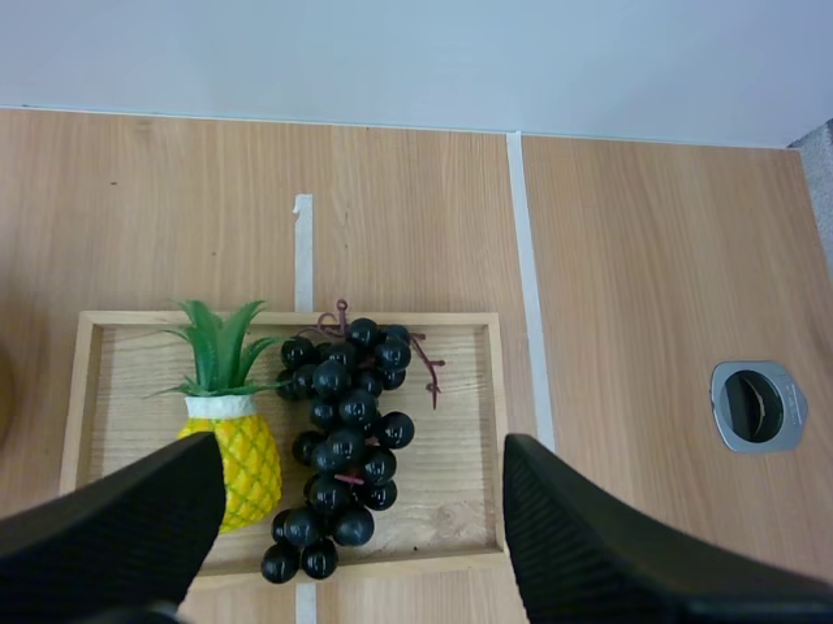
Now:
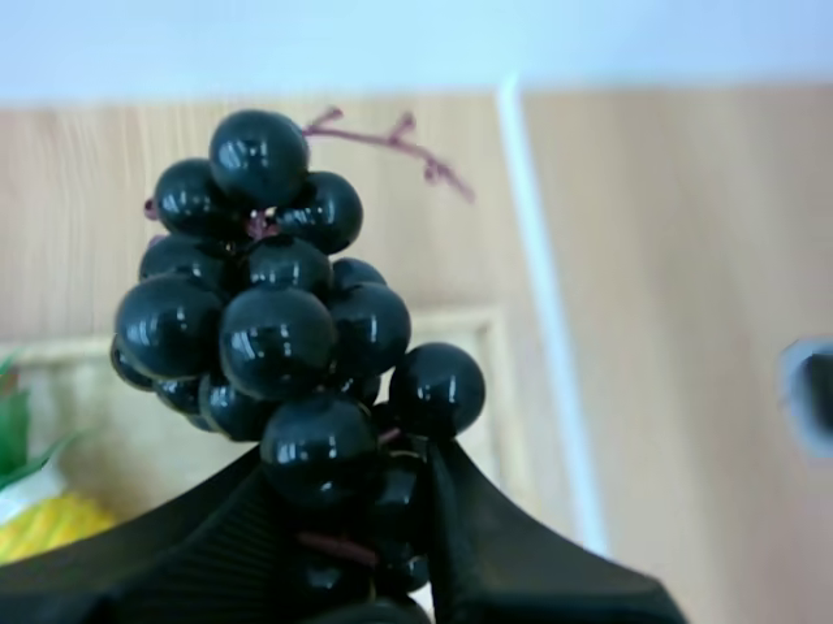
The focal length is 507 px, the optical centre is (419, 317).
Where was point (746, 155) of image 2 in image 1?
[701, 207]
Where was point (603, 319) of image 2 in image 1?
[576, 328]
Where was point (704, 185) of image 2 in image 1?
[666, 228]
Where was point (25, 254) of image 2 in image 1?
[121, 236]
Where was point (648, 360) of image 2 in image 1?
[609, 364]
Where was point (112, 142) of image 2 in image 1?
[194, 151]
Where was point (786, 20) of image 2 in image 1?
[736, 107]
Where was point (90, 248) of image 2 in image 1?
[173, 237]
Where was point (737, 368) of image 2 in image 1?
[677, 376]
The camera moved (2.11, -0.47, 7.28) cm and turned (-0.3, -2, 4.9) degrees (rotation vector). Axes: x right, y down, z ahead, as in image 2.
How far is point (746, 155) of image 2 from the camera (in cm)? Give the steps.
Same point in image 1: (701, 207)
Lens distortion: small
With the camera's turn undone = (701, 207) rotated by (0.3, 2, -4.9) degrees = (714, 177)
Disparity in x = 714 - 746 = -32 px
Pixels from centre = 714 - 419 = 295 px
Depth = (focal length * move right - pixels from centre * move ahead) / disparity = (507 * 2.11 - 295 * 7.28) / (-32) = (1069.77 - 2147.6) / (-32) = -1077.83 / (-32) = 33.7 cm
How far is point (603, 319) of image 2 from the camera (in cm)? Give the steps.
Same point in image 1: (576, 328)
Lens distortion: small
With the camera's turn undone = (576, 328) rotated by (0.3, 2, -4.9) degrees = (596, 311)
Disparity in y = 311 - 319 = -8 px, too small to triangulate
Estimated depth: about 29.9 cm
